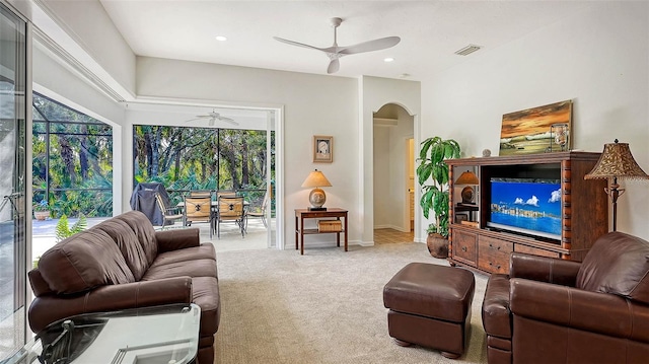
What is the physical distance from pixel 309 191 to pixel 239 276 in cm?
197

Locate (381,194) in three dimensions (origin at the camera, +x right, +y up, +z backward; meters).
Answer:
(1.26, -0.27, -7.24)

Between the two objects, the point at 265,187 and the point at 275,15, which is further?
the point at 265,187

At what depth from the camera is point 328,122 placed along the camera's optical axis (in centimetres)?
551

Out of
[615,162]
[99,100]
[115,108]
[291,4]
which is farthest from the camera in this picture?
[115,108]

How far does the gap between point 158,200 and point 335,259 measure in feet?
12.3

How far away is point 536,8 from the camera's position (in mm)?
3299

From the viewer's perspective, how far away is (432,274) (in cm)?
241

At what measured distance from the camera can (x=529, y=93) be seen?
393cm

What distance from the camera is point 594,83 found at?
3270 mm

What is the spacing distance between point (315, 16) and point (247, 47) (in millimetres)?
1218

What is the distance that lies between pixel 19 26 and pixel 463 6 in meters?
3.64

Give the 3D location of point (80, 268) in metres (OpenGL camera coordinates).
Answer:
(-1.31, -0.46, -1.76)

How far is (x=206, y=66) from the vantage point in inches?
194

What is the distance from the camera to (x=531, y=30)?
3.82 m

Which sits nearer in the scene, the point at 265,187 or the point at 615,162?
the point at 615,162

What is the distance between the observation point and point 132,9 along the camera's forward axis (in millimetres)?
3307

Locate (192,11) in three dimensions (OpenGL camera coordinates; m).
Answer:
(-1.35, 1.74, -3.35)

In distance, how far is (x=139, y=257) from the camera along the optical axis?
268cm

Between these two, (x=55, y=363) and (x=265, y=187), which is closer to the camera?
(x=55, y=363)

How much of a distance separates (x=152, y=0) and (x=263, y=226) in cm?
522

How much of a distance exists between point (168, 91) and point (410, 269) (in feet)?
13.7

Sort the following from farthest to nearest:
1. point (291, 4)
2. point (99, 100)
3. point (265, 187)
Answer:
point (265, 187) > point (99, 100) > point (291, 4)
